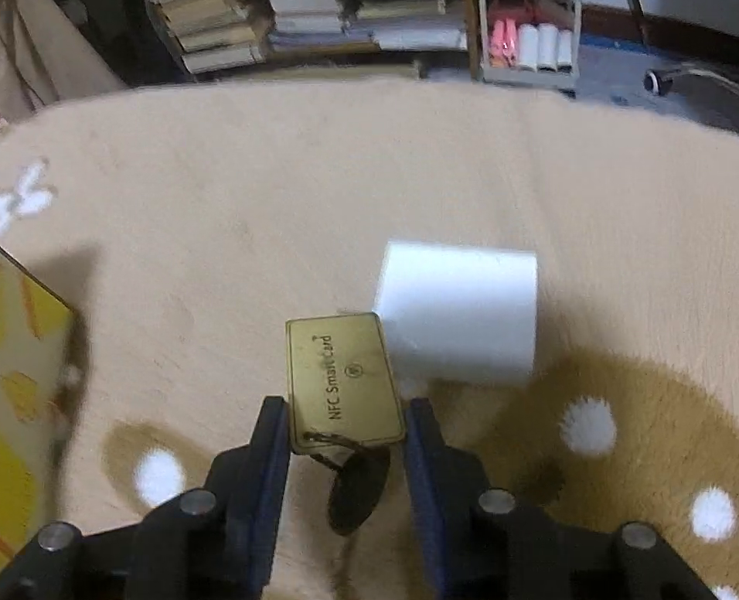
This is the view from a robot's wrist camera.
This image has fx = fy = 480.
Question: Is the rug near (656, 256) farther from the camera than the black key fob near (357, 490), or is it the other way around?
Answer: rug

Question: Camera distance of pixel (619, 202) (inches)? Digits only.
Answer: 8.7

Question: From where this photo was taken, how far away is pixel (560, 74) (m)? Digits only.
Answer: 0.813

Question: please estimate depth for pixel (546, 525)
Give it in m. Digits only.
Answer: 0.070

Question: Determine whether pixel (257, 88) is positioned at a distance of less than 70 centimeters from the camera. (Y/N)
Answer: Y

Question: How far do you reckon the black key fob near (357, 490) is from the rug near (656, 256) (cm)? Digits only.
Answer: 17.8

